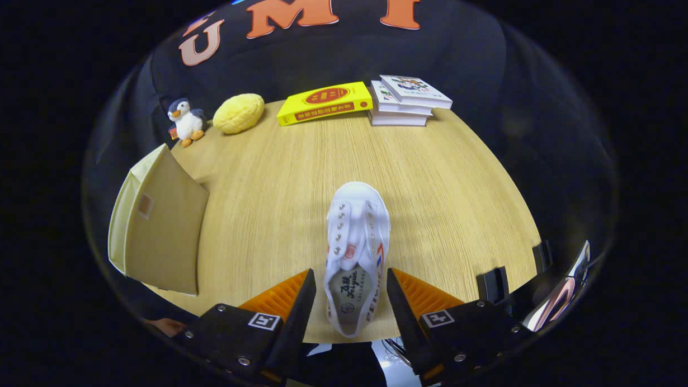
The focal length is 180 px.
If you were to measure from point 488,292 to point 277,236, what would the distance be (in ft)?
1.116

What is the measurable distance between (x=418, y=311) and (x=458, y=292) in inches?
7.44

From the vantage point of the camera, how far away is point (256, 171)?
35.7cm

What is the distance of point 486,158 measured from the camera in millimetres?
334

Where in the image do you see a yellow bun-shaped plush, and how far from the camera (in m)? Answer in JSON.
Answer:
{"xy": [238, 113], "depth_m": 0.413}

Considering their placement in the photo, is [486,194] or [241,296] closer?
[241,296]

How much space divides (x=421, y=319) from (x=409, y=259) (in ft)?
0.591

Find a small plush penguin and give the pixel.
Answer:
(185, 122)

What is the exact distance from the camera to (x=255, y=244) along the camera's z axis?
262mm

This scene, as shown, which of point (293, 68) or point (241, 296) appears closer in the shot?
point (241, 296)

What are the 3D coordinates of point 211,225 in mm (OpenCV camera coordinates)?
(-261, 68, 287)

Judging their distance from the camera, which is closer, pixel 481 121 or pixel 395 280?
pixel 395 280

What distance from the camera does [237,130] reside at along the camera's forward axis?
45.2 cm

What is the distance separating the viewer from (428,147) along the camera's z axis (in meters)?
0.360

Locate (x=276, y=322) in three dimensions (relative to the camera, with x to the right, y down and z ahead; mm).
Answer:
(-34, 71, 62)

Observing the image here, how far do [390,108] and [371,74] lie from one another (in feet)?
1.052

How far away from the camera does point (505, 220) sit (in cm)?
24.4

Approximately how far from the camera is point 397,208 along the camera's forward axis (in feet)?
0.928

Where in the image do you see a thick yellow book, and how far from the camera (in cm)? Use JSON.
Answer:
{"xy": [325, 103], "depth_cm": 41.4}

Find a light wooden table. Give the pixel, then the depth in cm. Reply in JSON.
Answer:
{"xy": [443, 174], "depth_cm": 31.4}

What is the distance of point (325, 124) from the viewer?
17.24 inches
